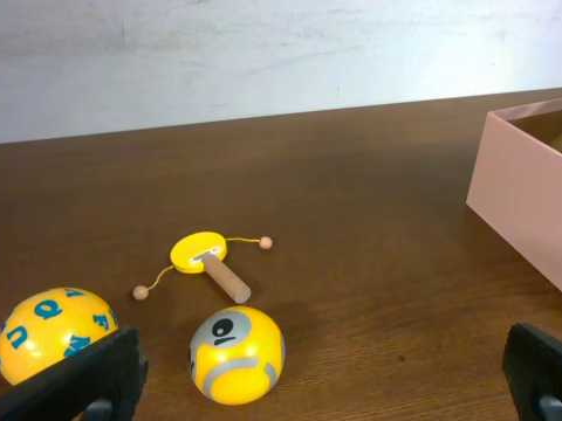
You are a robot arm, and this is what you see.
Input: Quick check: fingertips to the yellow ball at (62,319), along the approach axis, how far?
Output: approx. 0.101 metres
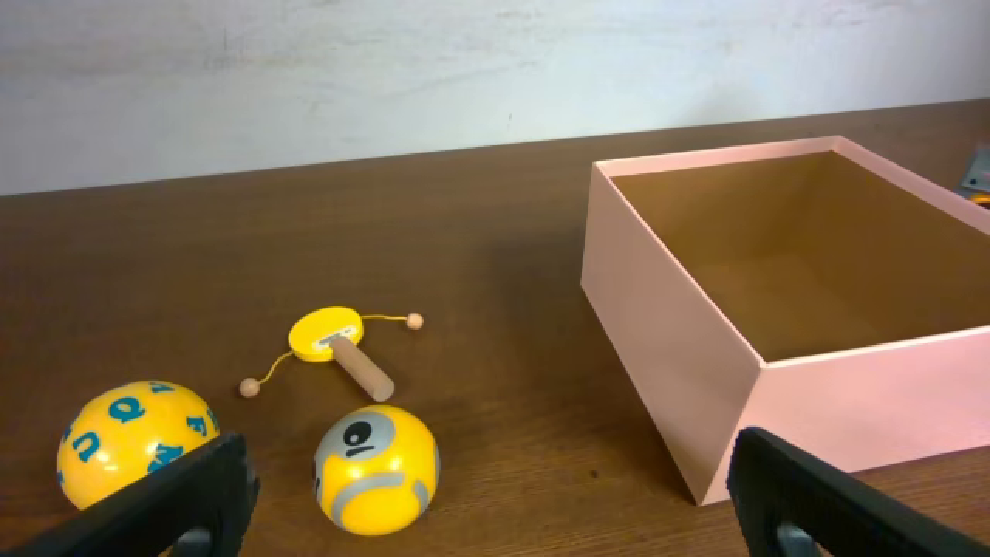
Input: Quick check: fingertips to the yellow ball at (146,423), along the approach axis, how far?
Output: approx. 0.101 metres
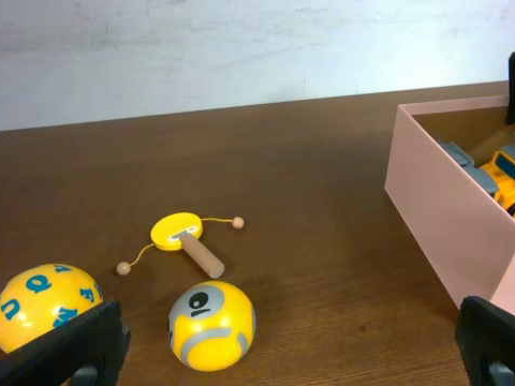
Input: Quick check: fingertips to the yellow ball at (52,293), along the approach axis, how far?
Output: approx. 0.101 metres
